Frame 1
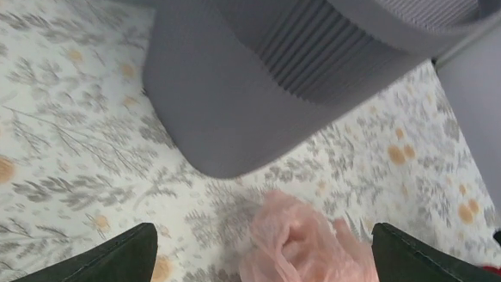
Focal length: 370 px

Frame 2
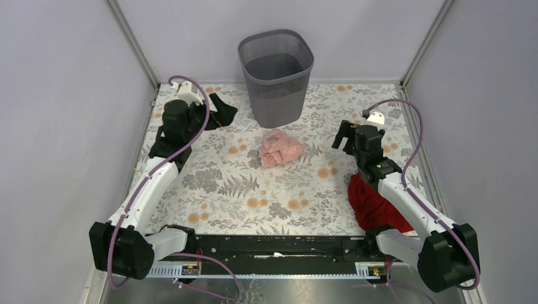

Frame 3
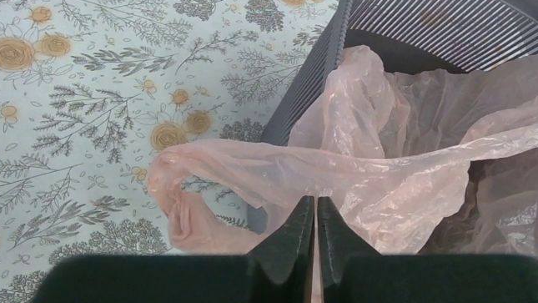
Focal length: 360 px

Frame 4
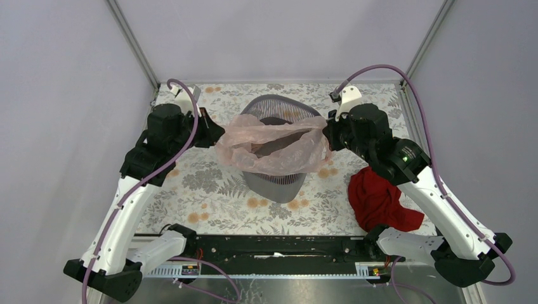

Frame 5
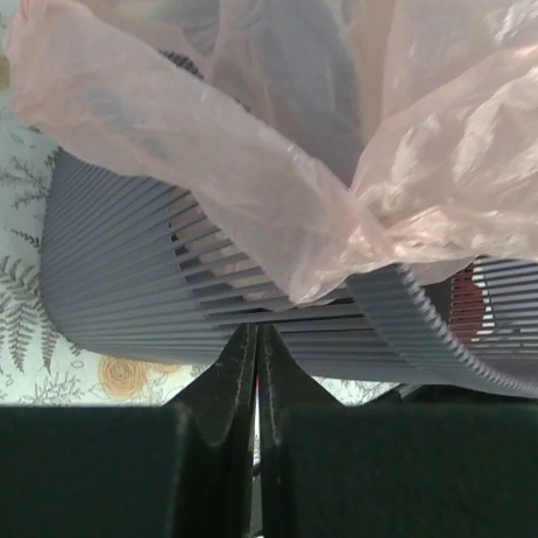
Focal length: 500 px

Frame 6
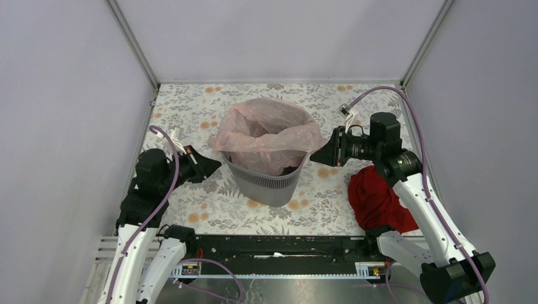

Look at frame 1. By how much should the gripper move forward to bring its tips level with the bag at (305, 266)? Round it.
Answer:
0.09 m in the pointing direction.
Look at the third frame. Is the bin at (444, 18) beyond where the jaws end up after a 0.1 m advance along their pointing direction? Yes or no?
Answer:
yes
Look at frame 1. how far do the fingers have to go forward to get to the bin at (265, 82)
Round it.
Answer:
That'd be 0.16 m.
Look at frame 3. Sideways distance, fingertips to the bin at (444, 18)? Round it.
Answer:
0.11 m to the right, more or less.
